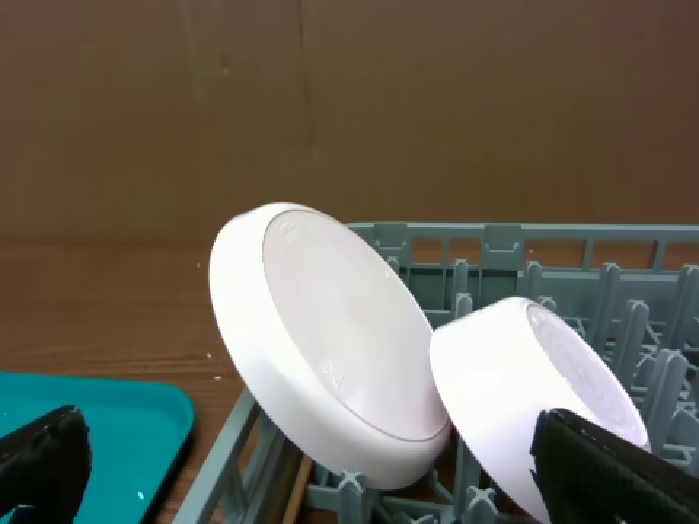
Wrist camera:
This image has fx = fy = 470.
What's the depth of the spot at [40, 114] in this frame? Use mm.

619

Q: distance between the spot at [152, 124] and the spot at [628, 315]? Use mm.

567

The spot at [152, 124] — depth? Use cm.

60.3

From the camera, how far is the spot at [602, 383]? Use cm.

24.4

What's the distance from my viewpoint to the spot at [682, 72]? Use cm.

50.1

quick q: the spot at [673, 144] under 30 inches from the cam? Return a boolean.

true

